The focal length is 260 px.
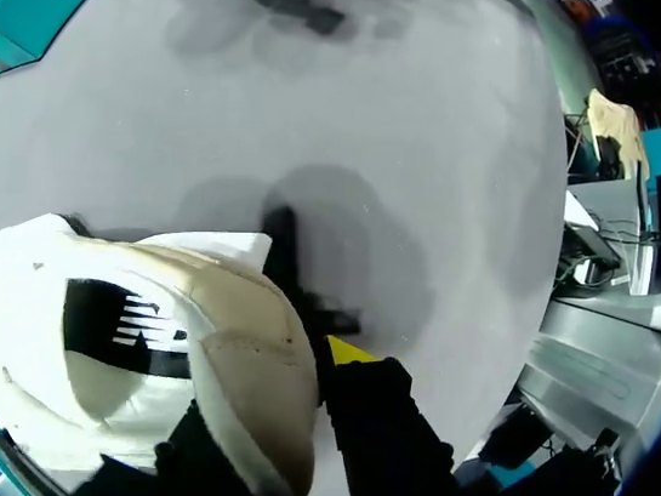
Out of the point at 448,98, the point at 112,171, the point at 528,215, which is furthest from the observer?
the point at 528,215

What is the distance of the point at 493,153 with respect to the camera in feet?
0.538

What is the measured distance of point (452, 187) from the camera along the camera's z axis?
0.522 feet

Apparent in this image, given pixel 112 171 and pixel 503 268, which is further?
pixel 503 268

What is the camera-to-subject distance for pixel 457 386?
0.578ft

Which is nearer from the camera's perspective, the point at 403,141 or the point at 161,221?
the point at 161,221

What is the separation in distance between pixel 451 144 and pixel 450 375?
0.175 meters

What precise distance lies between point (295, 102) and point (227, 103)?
0.139 ft

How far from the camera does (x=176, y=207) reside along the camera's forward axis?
0.430 feet

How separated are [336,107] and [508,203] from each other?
152 mm

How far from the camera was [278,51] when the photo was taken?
13.2 cm

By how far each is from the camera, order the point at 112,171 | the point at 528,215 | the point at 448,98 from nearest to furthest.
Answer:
the point at 112,171 → the point at 448,98 → the point at 528,215

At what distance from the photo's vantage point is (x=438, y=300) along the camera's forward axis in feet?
0.537

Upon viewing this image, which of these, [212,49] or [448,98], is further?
[448,98]

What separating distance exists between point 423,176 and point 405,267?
0.196 ft

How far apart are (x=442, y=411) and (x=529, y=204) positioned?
0.196 metres

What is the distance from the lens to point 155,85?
4.70 inches

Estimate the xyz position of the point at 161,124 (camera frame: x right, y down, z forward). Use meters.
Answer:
(-0.106, -0.079, 0.124)

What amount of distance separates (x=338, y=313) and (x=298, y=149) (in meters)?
0.100

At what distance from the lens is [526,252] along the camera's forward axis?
17.8 cm

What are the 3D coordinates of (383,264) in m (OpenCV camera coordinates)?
(0.033, 0.010, 0.155)

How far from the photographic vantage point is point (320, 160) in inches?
5.64

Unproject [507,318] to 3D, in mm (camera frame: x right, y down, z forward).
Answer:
(156, 61, 179)
